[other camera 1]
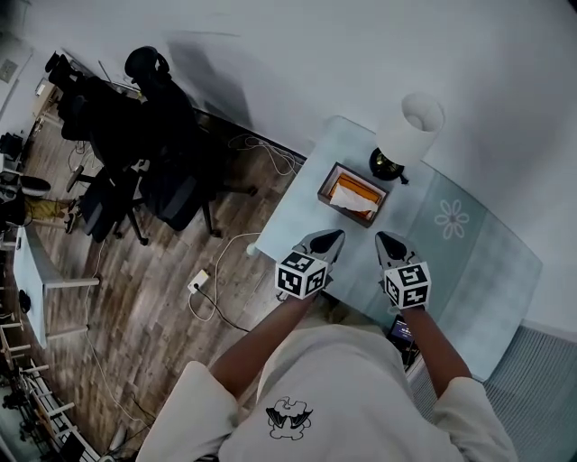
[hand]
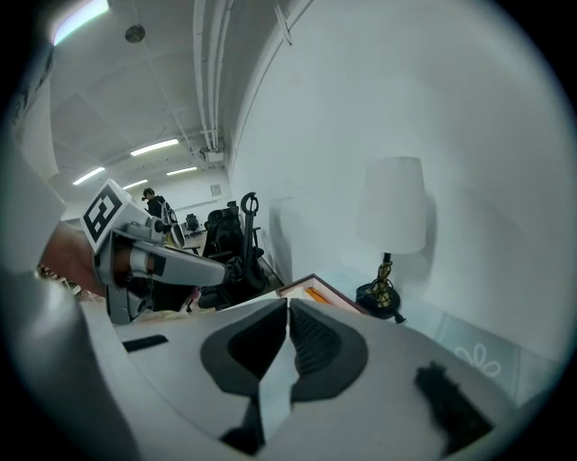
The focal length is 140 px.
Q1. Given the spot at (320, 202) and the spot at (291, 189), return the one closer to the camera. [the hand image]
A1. The spot at (320, 202).

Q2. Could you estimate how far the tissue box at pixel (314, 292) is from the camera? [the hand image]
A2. 0.346 m.

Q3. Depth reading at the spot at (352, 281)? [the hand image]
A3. 0.460 m.

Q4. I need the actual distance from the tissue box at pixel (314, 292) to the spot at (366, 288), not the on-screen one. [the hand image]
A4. 0.167 m.

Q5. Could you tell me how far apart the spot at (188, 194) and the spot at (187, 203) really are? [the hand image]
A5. 0.366 m.

